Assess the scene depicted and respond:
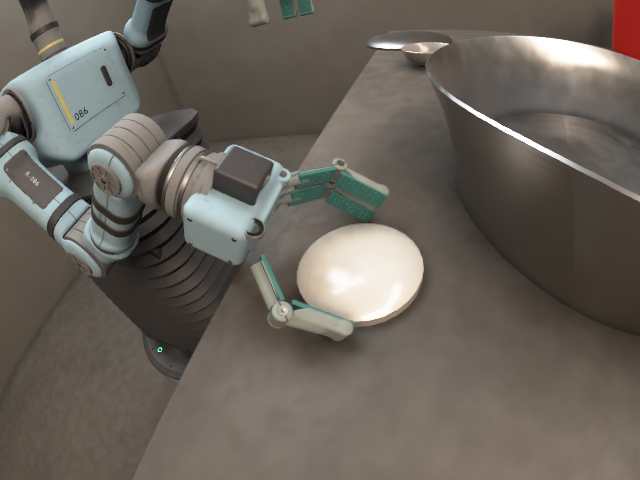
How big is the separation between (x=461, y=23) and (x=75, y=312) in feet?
9.000

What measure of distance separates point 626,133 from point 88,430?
72.87 inches

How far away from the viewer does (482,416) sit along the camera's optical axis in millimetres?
170

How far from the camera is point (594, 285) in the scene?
0.171 meters

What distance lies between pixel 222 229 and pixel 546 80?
0.531m

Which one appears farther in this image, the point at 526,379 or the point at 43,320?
the point at 43,320

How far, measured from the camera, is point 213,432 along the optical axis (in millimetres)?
198

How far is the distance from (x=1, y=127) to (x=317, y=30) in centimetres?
186.4

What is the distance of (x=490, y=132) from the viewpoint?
0.592ft

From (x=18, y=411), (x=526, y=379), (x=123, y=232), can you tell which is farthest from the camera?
(x=18, y=411)

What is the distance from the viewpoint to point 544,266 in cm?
20.8

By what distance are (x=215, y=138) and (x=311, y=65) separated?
1107mm

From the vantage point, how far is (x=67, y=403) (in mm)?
1029

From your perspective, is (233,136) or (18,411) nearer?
(18,411)

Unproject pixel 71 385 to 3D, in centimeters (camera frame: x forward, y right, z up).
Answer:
(110.0, -117.0, -68.5)

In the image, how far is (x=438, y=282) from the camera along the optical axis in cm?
25.5

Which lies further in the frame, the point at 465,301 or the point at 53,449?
the point at 53,449

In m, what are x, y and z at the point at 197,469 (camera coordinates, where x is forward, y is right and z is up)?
(0.177, -0.086, -0.162)

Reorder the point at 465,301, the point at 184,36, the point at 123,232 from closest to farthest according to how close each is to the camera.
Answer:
the point at 465,301 → the point at 123,232 → the point at 184,36

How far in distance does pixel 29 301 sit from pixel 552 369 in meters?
2.217

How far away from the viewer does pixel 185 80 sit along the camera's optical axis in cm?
221.9

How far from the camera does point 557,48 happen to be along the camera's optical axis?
14.11 inches

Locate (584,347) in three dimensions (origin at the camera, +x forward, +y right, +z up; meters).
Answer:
(0.177, 0.199, -0.081)
